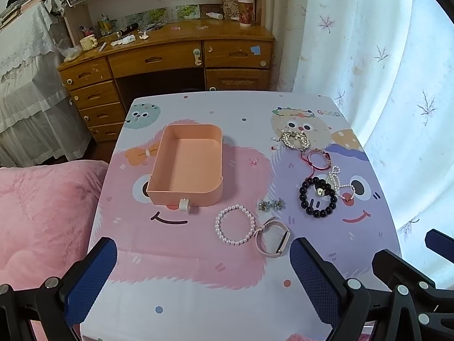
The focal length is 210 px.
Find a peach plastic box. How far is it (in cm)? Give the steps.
Position in the image: (188, 165)
Edge pixels: (154, 166), (222, 166)
Span in the image = 222 − 154 = 68 px
True span ≈ 13.9 cm
Distance = focal length × true span ÷ span in the image = 210 × 13.9 ÷ 68 = 42.9 cm
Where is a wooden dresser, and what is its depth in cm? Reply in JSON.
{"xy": [227, 56], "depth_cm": 85.4}
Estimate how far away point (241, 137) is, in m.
0.47
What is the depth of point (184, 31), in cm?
84.6
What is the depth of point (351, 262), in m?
0.29
